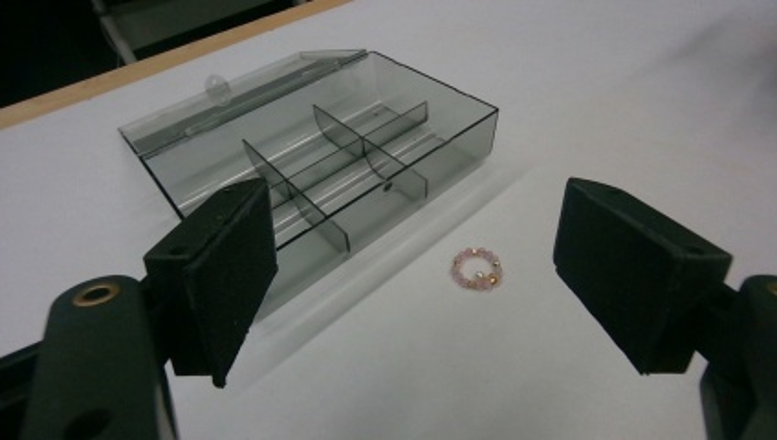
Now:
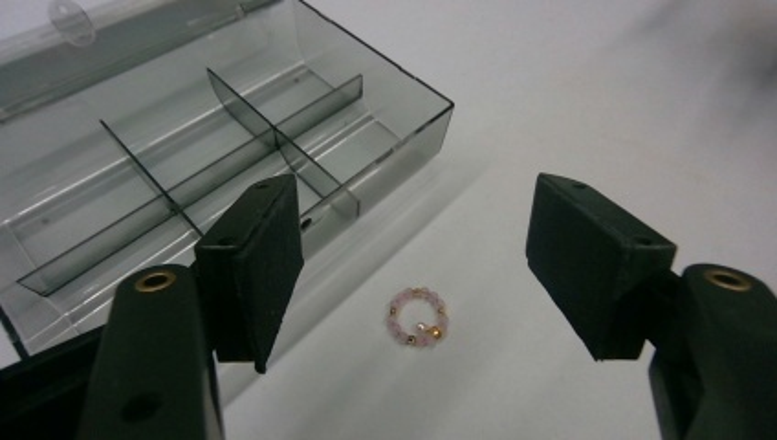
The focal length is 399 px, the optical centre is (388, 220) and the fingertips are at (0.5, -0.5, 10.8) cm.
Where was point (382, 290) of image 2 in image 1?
[448, 250]
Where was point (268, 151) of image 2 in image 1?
[356, 157]
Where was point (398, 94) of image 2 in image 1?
[454, 111]
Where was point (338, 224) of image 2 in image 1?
[408, 205]
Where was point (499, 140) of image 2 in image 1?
[542, 147]
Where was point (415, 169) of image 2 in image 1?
[471, 169]
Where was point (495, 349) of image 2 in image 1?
[545, 292]
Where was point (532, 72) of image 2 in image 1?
[571, 97]
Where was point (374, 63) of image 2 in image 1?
[436, 90]
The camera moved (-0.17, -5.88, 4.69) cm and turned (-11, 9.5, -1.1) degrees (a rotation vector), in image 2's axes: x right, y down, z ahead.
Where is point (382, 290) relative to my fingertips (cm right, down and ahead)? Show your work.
In image 1: (448, 250)
Lens distortion: small
Without the rotation = (448, 250) rotated by (11, -9.5, 1.1) degrees = (381, 174)
Shift in y = 174 - 290 = -116 px
Pixels from centre = 174 - 220 = -46 px
Depth = (focal length · move down - pixels from centre · move ahead) / shift = (399 · (-5.88) - (-46) · 4.69) / (-116) = (-2346.12 - (-215.74)) / (-116) = -2130.38 / (-116) = 18.4 cm
Right of the camera = (x - centre x) · depth / focal length = (382 - 388) · 18.4 / 399 = -0.3 cm
Down from the camera = (y - centre y) · depth / focal length = (290 - 220) · 18.4 / 399 = 3.2 cm
Offset = (right, down, depth) - fingertips = (-0.3, 3.2, 18.4) - (0.5, -0.5, 10.8) = (-0.8, 3.7, 7.6) cm
Is that point where the fingertips would close? no
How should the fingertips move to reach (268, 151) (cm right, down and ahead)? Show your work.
In image 1: (356, 157)
Lens distortion: small
Without the rotation = (356, 157) rotated by (11, -9.5, 1.1) degrees = (286, 70)
Shift in y = 70 - 151 = -81 px
Pixels from centre = 70 - 220 = -150 px
Depth = (focal length · move down - pixels from centre · move ahead) / shift = (399 · (-5.88) - (-150) · 4.69) / (-81) = (-2346.12 - (-703.5)) / (-81) = -1642.62 / (-81) = 20.3 cm
Right of the camera = (x - centre x) · depth / focal length = (268 - 388) · 20.3 / 399 = -6.1 cm
Down from the camera = (y - centre y) · depth / focal length = (151 - 220) · 20.3 / 399 = -3.5 cm
Offset = (right, down, depth) - fingertips = (-6.1, -3.5, 20.3) - (0.5, -0.5, 10.8) = (-6.6, -3.0, 9.5) cm
Is that point where the fingertips would close? no
